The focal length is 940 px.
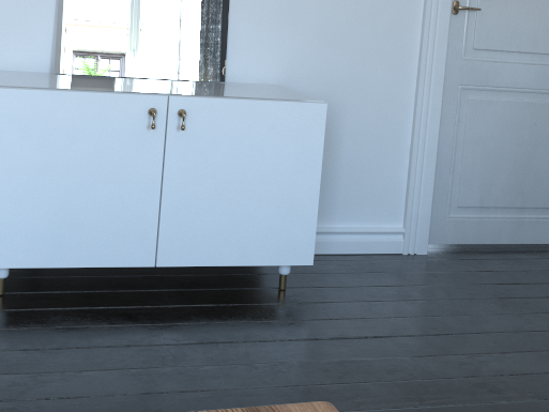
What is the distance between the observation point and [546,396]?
293 centimetres

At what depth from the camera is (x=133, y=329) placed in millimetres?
3146

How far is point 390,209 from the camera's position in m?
4.30

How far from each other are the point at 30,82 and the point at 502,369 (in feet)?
13.7

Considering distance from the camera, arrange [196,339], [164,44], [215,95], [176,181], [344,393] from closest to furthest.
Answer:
[344,393] < [196,339] < [176,181] < [164,44] < [215,95]

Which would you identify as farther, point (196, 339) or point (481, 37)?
point (481, 37)

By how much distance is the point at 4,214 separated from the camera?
319 cm

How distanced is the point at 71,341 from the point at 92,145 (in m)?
0.66

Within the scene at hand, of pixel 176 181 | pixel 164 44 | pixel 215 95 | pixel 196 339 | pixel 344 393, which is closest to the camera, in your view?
pixel 344 393

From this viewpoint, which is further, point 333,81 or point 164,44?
point 333,81

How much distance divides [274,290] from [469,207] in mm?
1267

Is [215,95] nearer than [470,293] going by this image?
No

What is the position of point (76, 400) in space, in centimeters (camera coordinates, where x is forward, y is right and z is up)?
(260, -53, -51)

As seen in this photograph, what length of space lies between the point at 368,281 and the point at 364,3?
46.4 inches

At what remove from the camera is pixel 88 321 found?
3175mm

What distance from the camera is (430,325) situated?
344 cm

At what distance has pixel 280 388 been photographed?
2802mm

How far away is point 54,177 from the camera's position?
3.22 m

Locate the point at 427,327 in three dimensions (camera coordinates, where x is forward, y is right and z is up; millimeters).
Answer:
(3418, 533, -417)

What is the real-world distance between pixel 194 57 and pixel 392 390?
1.60m

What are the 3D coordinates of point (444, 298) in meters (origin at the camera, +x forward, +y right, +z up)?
(3.77, 0.66, -0.35)

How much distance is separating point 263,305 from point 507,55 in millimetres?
1784

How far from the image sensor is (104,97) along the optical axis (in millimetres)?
3204
